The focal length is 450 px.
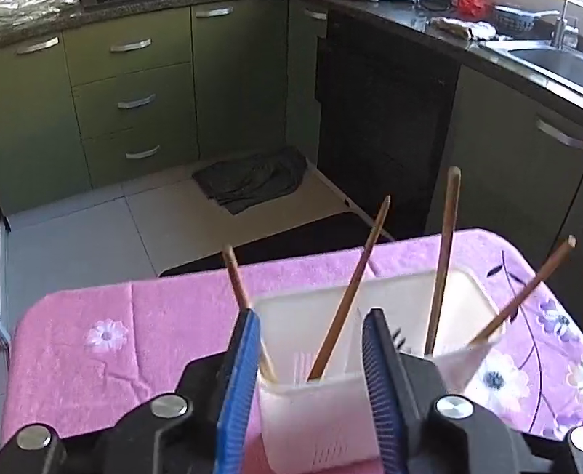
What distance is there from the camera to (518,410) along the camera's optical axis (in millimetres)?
354

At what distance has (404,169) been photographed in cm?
131.1

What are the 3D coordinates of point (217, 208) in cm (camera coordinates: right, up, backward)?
(-29.4, 11.3, -176.4)

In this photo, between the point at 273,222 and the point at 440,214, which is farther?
the point at 273,222

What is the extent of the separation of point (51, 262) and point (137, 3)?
97.6 centimetres

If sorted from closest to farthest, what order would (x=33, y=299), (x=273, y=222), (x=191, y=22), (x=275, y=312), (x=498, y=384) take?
1. (x=275, y=312)
2. (x=498, y=384)
3. (x=33, y=299)
4. (x=191, y=22)
5. (x=273, y=222)

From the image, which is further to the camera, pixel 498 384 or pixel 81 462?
pixel 498 384

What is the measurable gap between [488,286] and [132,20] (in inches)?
55.82

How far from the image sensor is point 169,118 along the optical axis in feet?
5.485

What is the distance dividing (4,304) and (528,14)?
6.297 feet

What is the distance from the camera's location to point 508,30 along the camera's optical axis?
3.685 ft

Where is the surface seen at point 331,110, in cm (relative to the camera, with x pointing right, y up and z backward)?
(13.9, 44.8, -153.6)

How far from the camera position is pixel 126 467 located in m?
0.066

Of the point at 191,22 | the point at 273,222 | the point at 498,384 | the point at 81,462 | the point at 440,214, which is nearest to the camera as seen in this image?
the point at 81,462

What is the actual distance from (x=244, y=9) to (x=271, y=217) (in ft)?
2.659

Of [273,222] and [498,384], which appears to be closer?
[498,384]

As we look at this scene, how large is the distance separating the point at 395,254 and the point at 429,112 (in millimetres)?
747

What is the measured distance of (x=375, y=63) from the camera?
4.109ft

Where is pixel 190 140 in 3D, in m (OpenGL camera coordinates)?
(-0.417, 0.393, -1.783)

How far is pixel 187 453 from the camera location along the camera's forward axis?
76 millimetres

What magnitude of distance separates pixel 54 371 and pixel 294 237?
1268 mm

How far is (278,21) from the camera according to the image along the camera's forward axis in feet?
5.286

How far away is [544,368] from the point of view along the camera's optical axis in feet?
1.267
